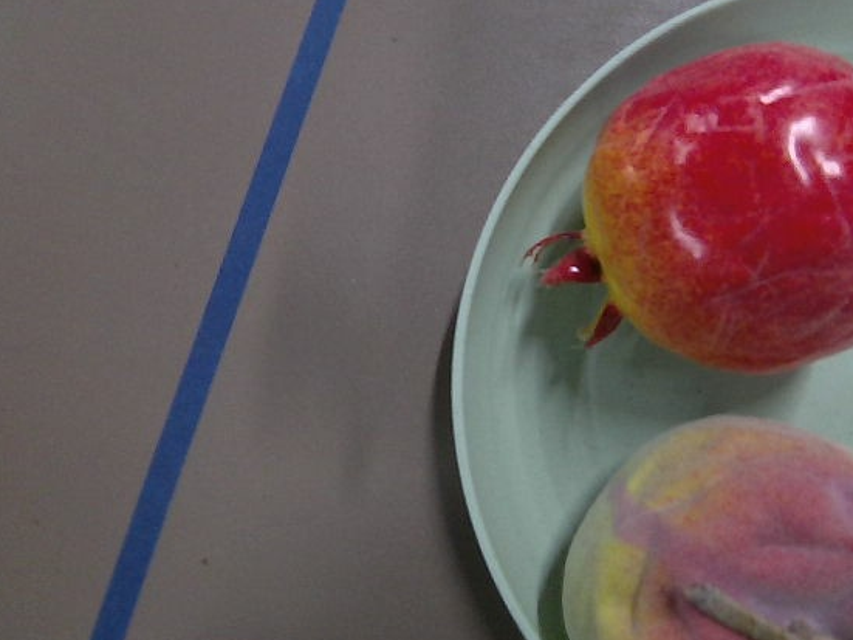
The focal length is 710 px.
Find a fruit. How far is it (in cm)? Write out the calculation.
Location: (763, 185)
Edges: (674, 350), (845, 63)
Span in the image = sqrt((845 - 674)^2 + (350 - 63)^2) = 334 px
Real span: about 7.5 cm
Distance from the camera = focal length * real span / span in the image = 710 * 7.5 / 334 = 15.9 cm
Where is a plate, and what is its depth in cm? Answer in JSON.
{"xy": [550, 411], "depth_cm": 20.6}
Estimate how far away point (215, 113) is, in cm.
23.5
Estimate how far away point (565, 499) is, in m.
0.203
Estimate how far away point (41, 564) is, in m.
0.215
